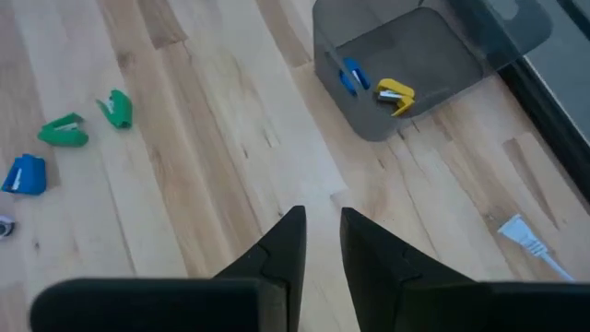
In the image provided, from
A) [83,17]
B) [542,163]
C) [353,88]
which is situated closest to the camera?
[353,88]

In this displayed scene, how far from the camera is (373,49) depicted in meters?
0.354

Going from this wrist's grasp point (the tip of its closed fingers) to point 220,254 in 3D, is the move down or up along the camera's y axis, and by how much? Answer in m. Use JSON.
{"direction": "down", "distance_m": 0.064}

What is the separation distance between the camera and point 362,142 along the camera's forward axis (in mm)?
324

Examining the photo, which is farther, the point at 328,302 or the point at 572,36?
the point at 572,36

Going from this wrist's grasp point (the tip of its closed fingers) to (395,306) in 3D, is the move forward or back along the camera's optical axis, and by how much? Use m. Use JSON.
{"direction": "back", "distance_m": 0.048}

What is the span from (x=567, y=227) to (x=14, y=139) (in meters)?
0.580

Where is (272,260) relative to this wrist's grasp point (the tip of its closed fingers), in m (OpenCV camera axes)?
(-0.016, 0.002, -0.043)

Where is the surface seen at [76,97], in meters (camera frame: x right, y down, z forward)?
(-0.239, -0.077, 0.324)

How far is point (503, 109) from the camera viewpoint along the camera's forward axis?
0.341m

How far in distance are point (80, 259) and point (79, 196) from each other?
6.1cm

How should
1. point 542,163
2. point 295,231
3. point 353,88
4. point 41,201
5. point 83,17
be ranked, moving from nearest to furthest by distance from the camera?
point 295,231, point 353,88, point 41,201, point 542,163, point 83,17

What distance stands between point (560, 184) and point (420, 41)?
0.220 m

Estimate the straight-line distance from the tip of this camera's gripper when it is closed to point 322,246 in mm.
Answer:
194

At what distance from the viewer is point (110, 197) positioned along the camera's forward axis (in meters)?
0.297

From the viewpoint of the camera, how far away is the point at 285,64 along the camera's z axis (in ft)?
1.134

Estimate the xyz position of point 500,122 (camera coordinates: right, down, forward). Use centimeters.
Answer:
(23.1, -5.2, 33.7)

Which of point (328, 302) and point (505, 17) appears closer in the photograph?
point (328, 302)

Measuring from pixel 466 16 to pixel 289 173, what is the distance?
280 mm

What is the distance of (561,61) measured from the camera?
34.5 centimetres

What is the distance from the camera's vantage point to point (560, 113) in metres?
0.323

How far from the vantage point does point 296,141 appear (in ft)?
1.053

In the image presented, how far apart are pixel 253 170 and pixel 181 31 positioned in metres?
0.192

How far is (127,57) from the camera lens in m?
0.340

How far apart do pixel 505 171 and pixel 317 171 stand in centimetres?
20.4

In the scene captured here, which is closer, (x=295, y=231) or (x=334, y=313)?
(x=295, y=231)

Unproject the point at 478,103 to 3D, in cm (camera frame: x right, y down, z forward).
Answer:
(21.0, -7.4, 34.2)
